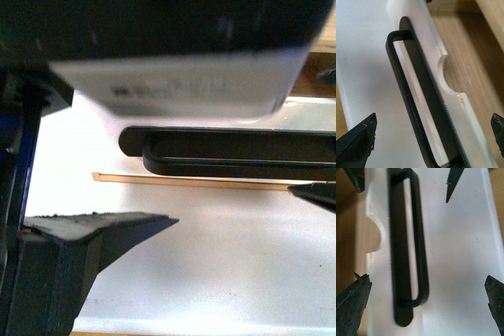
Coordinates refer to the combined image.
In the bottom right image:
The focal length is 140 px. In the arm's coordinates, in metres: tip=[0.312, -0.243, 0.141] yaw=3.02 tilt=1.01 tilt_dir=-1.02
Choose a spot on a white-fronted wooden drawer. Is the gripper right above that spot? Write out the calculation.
White-fronted wooden drawer: pixel (454, 255)
Going straight down, the gripper lands at: (496, 284)
Error right in the image: about -0.077 m
Error up in the image: about 0.061 m
Image right, in the arm's axes = (cos(yaw), sin(yaw)) = (cos(3.02), sin(3.02)) = (-0.993, 0.121)
Image up, in the arm's axes = (-sin(yaw), cos(yaw)) = (-0.121, -0.993)
Move = error right * image right + error up * image up = -0.077 * (-0.993, 0.121) + 0.061 * (-0.121, -0.993) = (0.069, -0.070) m
New position = tip + move = (0.312, -0.243) + (0.069, -0.070) = (0.381, -0.313) m
Distance to move = sqrt(0.069^2 + (-0.070)^2) = 0.098 m
Lined up (within 0.02 m)? 0.098 >= 0.02, so no
